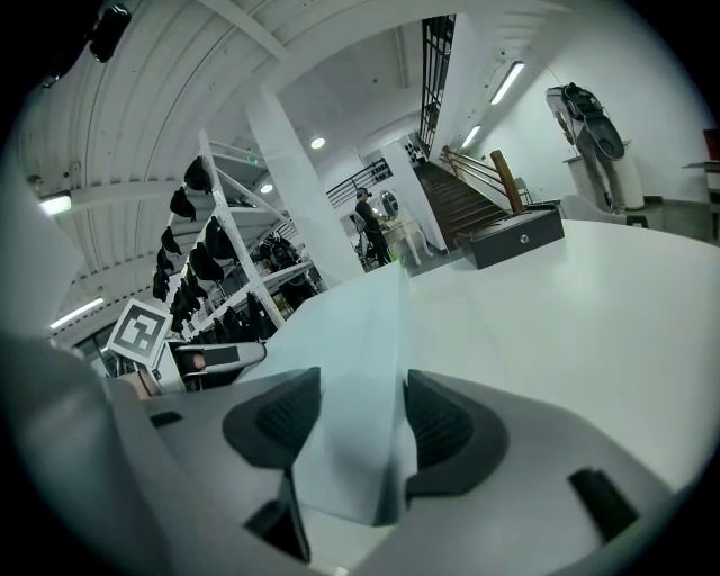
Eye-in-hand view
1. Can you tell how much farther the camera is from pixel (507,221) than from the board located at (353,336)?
221mm
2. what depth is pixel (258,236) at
1278mm
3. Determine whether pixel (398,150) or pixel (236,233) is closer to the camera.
Pixel (236,233)
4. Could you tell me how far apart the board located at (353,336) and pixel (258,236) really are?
1526mm
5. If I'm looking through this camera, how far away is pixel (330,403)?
94mm
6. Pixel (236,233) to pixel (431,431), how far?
942mm
